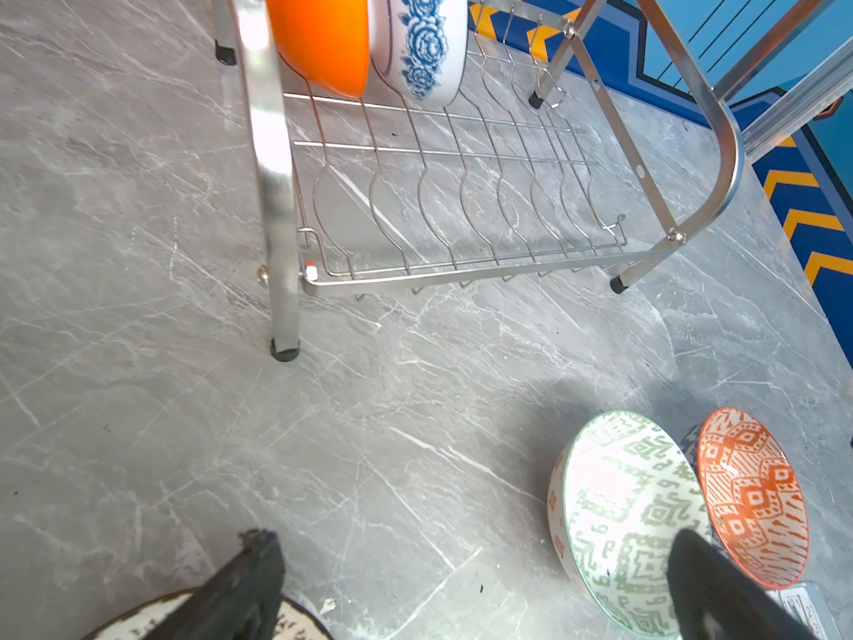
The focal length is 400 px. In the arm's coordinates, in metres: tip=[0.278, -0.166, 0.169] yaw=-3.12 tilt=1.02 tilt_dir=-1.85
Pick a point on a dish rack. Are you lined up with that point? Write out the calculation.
Dish rack: pixel (276, 161)
Going straight down, the gripper lands at: (348, 554)
Gap right in the picture ≈ -0.065 m
Gap up in the picture ≈ 0.111 m
Picture right, in the arm's axes = (cos(yaw), sin(yaw)) = (cos(-3.12), sin(-3.12)) = (-1.000, -0.022)
Picture up, in the arm's axes = (-sin(yaw), cos(yaw)) = (0.022, -1.000)
Move = gap right × picture right + gap up × picture up = -0.065 × (-1.000, -0.022) + 0.111 × (0.022, -1.000) = (0.067, -0.110) m
Target = tip + move = (0.278, -0.166) + (0.067, -0.110) = (0.345, -0.276) m
Length of the move = √(0.067² + (-0.110)²) = 0.129 m
Lined up (within 0.02 m)? 0.129 ≥ 0.02, so no
